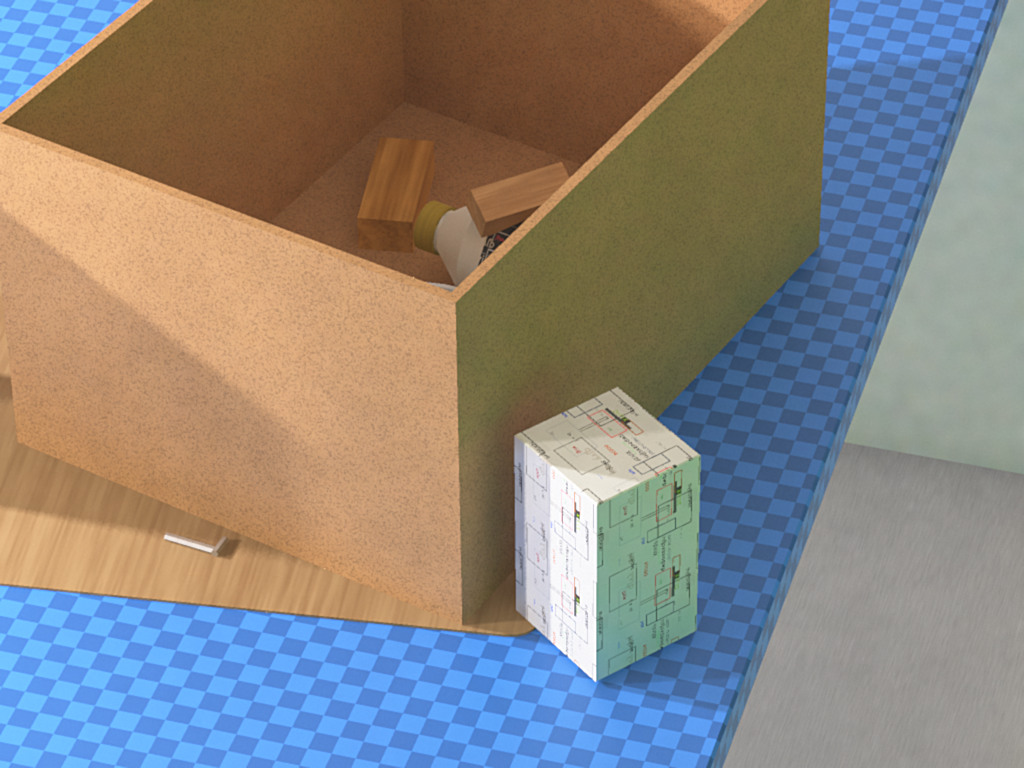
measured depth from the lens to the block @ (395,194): 2.59 metres.
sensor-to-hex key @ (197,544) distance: 2.38 metres.
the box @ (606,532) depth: 2.23 metres.
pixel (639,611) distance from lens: 2.28 metres.
